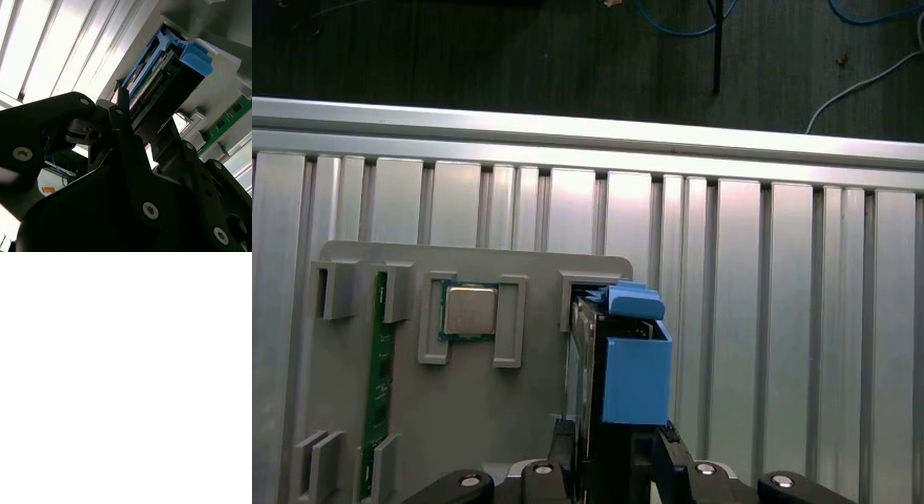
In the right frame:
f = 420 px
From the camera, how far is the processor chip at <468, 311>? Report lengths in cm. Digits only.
25.9
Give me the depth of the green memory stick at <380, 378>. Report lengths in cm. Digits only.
24.8
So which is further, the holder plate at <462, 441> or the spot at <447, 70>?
spot at <447, 70>
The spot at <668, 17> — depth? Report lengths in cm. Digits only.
114.9
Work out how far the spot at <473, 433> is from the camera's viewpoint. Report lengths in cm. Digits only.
26.5
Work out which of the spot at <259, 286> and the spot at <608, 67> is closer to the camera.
spot at <259, 286>
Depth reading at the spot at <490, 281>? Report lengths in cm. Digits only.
26.9
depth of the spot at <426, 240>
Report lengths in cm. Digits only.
27.7
